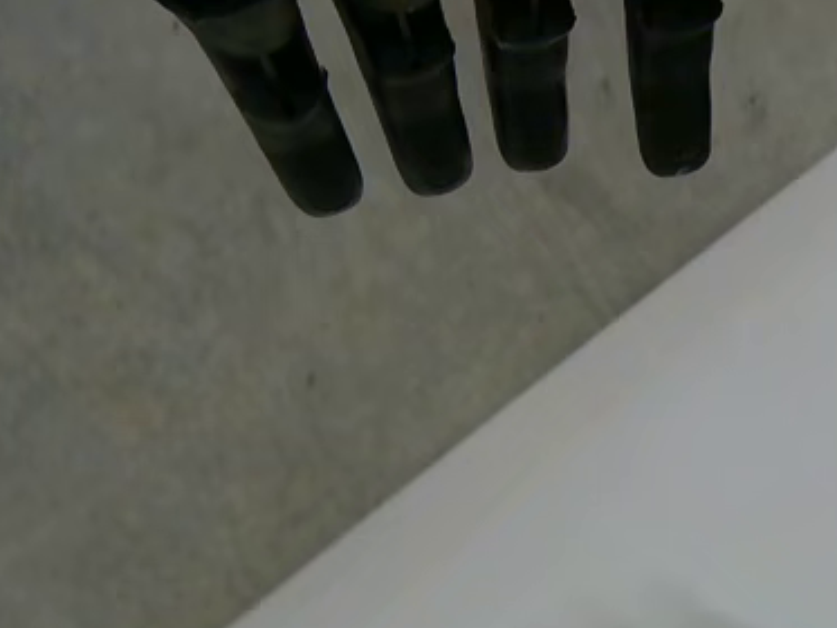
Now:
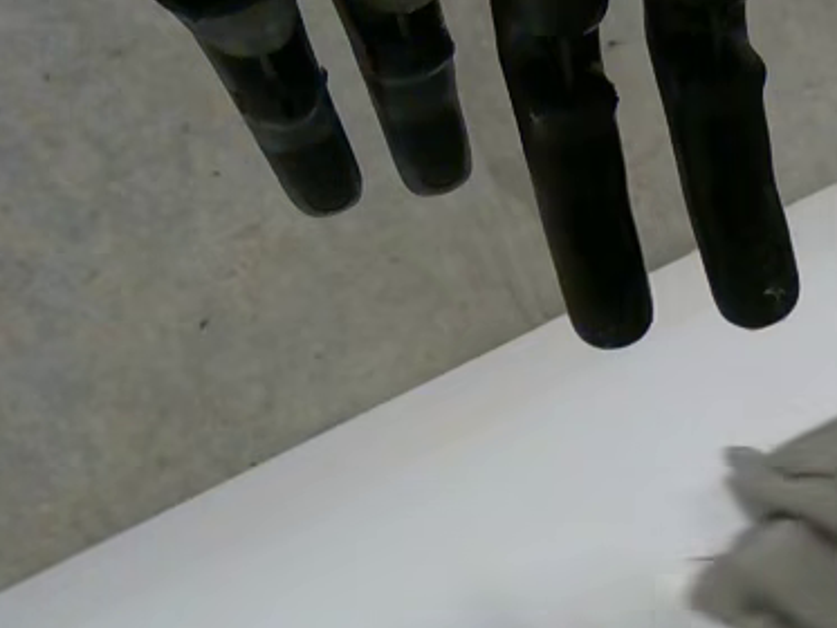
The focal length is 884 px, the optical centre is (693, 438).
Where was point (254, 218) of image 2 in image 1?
[338, 271]
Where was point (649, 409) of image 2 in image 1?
[760, 370]
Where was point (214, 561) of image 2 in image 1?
[385, 593]
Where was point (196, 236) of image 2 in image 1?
[290, 298]
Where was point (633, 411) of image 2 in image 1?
[745, 375]
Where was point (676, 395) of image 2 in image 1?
[781, 353]
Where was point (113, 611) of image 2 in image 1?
out of view
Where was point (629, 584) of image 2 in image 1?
[813, 518]
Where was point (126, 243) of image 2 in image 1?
[229, 316]
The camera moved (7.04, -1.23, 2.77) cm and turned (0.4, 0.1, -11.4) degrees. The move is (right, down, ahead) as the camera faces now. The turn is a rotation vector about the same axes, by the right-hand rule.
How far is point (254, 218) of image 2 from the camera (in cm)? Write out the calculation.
Same point in image 1: (338, 271)
Lens distortion: small
With the camera's turn undone = (338, 271) rotated by (-0.4, -0.1, 11.4) degrees = (376, 210)
Disparity in x = 376 - 254 = 122 px
Pixels from centre = 376 - 693 = -317 px
Depth = (focal length * move right - pixels from centre * move ahead) / disparity = (884 * 7.04 - (-317) * 2.77) / 122 = (6223.36 - (-878.09)) / 122 = 7101.45 / 122 = 58.2 cm
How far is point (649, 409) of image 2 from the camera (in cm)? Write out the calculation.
Same point in image 1: (760, 370)
Lens distortion: small
With the camera's turn undone = (760, 370) rotated by (-0.4, -0.1, 11.4) degrees = (770, 391)
Disparity in x = 770 - 649 = 121 px
Pixels from centre = 770 - 693 = 77 px
Depth = (focal length * move right - pixels from centre * move ahead) / disparity = (884 * 7.04 - 77 * 2.77) / 121 = (6223.36 - 213.29) / 121 = 6010.07 / 121 = 49.7 cm
